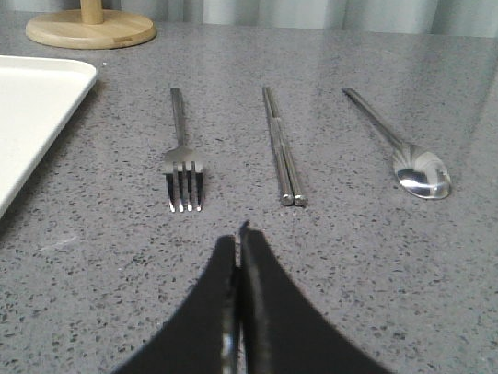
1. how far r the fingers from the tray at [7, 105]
30.6 centimetres
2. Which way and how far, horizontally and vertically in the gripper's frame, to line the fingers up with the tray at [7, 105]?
18.1 centimetres to the left and 2.7 centimetres down
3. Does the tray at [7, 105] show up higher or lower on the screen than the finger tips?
higher
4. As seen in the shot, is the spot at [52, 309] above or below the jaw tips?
below
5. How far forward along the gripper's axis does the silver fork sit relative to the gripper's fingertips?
16.6 centimetres
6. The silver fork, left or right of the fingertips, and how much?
3.5 centimetres to the left
